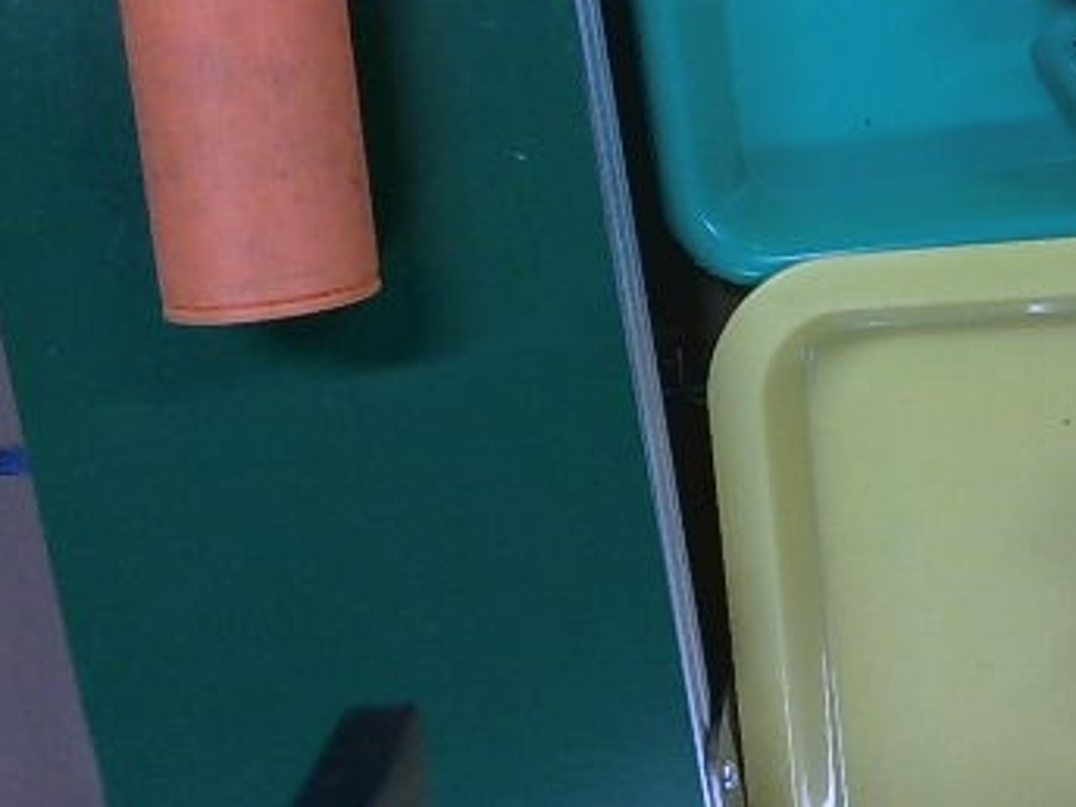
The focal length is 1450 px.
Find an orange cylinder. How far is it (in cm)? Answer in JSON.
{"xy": [233, 7], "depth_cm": 29.4}
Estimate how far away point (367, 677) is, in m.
0.349
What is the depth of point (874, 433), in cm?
39.9
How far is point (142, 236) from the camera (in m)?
0.340
